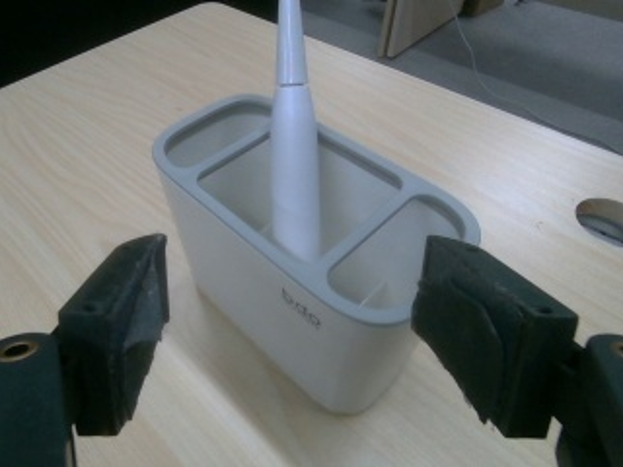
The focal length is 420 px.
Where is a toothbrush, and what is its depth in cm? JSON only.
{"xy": [293, 131], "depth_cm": 19.8}
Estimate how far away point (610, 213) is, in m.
0.330
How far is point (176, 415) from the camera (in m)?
0.235
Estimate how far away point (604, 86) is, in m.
1.644
